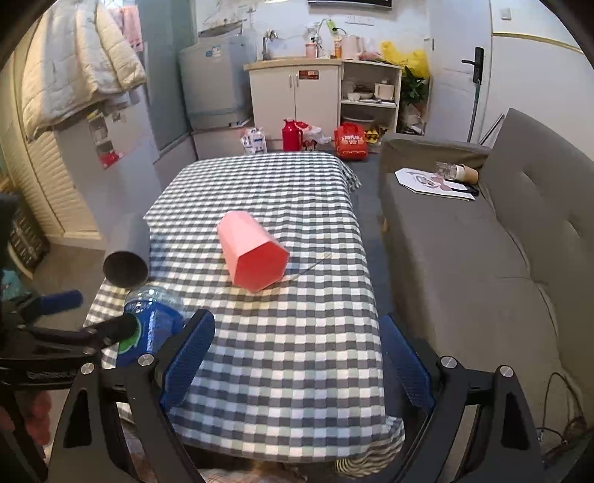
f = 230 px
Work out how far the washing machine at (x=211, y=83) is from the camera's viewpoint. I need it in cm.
144.7 cm
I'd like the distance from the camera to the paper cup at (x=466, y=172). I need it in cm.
80.3 cm
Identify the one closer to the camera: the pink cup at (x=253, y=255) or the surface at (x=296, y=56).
the pink cup at (x=253, y=255)
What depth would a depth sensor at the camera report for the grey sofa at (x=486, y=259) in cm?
52.7 cm
